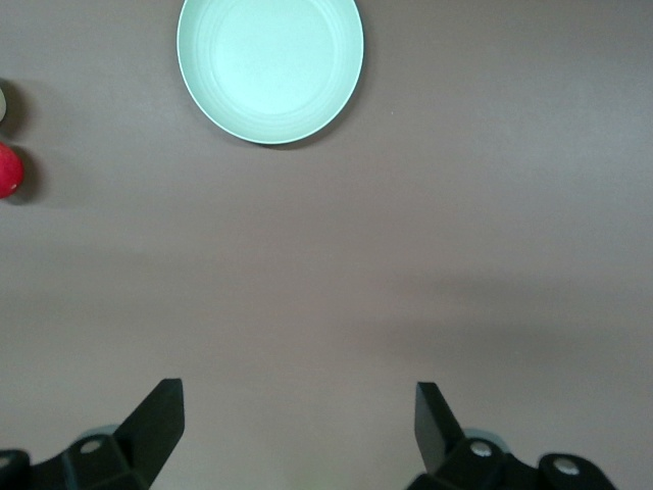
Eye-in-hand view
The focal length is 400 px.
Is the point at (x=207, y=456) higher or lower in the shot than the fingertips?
The point at (x=207, y=456) is lower in the shot.
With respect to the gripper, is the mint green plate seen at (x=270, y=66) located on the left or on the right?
To reach the mint green plate seen at (x=270, y=66), the hand has to go left.
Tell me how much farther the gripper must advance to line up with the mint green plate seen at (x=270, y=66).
Measured along the approach axis, the fingertips are short of the mint green plate seen at (x=270, y=66) by 36.6cm.
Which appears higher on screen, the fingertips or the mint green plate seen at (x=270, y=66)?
The mint green plate seen at (x=270, y=66) is higher in the picture.
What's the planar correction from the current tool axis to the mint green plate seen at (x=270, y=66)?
To center the mint green plate seen at (x=270, y=66) on the tool axis, the gripper moves 6.0cm left and 24.7cm up.
